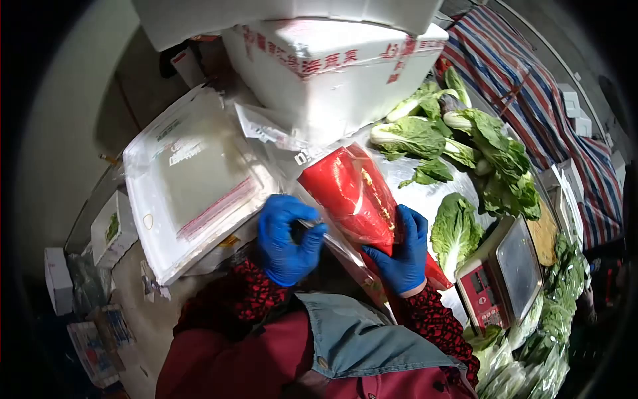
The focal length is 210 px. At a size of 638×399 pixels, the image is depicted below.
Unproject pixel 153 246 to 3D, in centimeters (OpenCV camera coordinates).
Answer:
(-51.7, 10.5, 43.9)

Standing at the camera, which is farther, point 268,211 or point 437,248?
point 437,248

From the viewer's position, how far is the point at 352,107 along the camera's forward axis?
1.430 ft

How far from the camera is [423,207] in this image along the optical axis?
0.55m

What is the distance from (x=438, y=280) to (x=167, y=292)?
1.68m

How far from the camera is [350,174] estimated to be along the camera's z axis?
0.30 m

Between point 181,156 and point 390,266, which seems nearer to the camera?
point 390,266

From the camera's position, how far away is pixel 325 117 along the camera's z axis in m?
0.41

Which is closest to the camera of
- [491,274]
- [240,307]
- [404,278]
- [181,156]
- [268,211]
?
[268,211]

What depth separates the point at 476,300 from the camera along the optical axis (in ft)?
1.50

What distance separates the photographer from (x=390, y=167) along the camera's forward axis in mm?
576

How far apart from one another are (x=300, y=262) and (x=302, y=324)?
84 mm

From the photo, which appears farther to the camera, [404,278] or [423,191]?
[423,191]

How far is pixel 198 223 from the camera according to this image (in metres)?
0.47

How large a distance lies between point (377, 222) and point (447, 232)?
1.192ft

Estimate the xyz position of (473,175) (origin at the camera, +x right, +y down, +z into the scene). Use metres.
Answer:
(0.536, -0.132, 0.599)

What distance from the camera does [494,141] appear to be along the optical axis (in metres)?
0.46

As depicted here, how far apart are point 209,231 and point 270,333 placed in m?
0.35

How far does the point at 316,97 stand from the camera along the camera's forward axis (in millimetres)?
328

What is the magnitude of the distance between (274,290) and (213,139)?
51.0cm

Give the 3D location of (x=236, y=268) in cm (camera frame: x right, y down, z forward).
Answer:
(-13.3, 8.4, 27.2)

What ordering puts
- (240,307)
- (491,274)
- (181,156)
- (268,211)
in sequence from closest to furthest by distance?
(268,211)
(240,307)
(491,274)
(181,156)

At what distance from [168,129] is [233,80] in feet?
1.07
